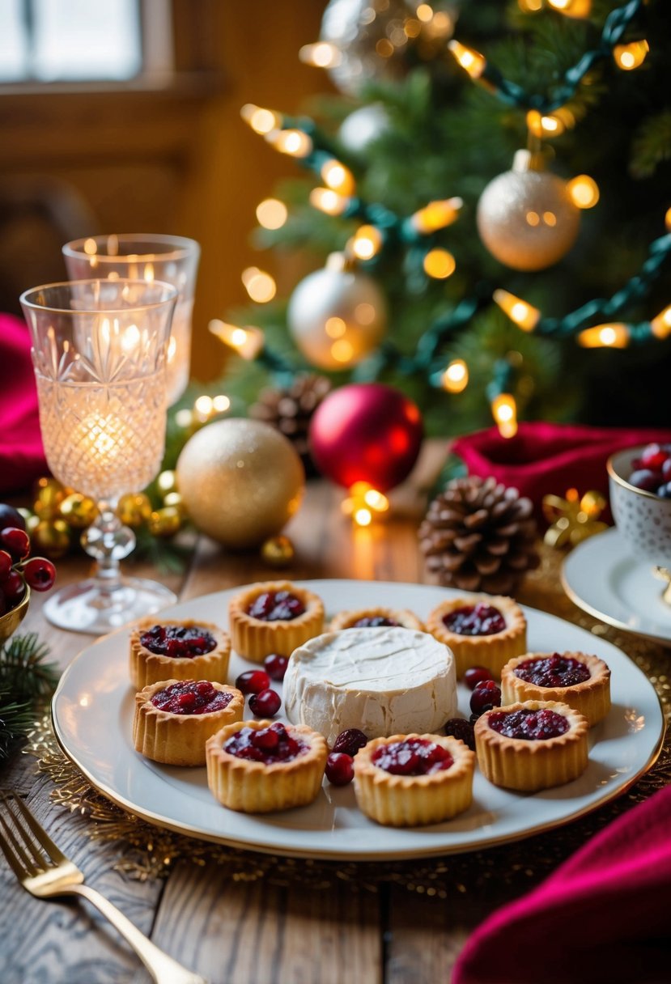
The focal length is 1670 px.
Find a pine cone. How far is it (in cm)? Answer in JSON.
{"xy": [479, 536], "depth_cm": 105.7}
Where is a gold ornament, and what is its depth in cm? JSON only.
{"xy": [240, 481], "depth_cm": 111.9}
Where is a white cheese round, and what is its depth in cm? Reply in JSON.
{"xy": [372, 683], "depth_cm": 85.8}
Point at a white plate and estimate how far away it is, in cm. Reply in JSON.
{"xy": [333, 807], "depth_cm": 81.0}
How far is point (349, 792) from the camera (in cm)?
82.1
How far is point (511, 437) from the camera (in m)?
1.174
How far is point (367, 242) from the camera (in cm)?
127.1
